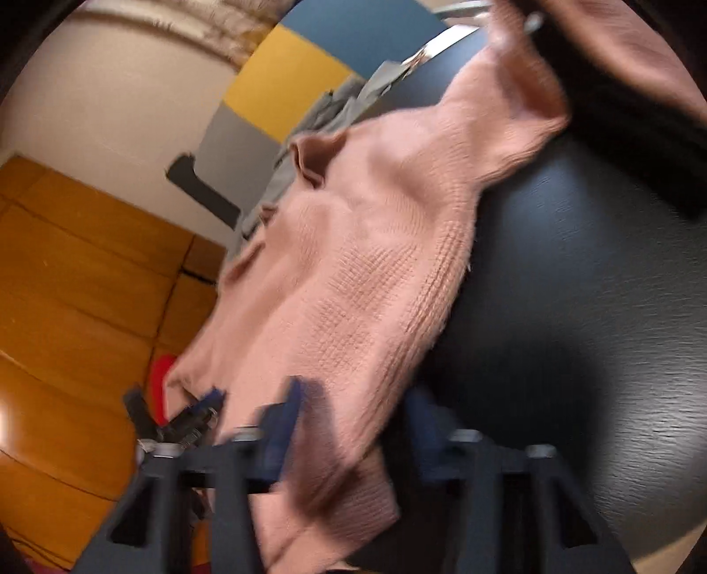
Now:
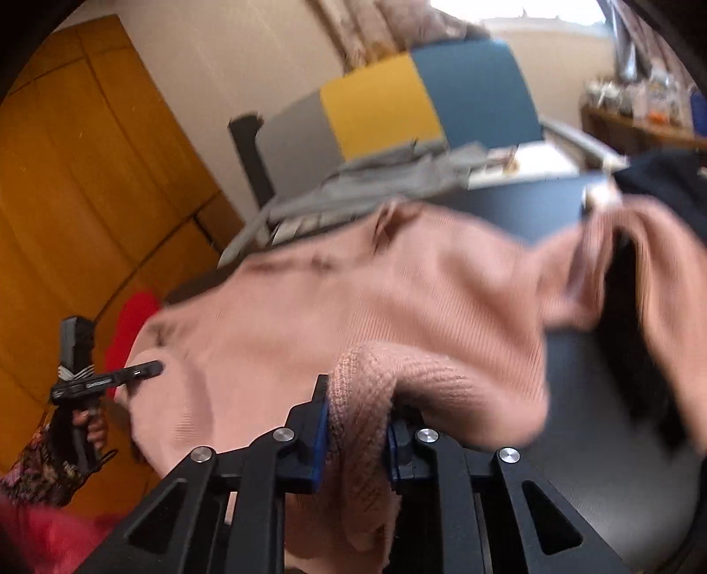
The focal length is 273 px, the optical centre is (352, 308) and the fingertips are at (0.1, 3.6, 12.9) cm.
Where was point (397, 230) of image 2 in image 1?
[328, 162]
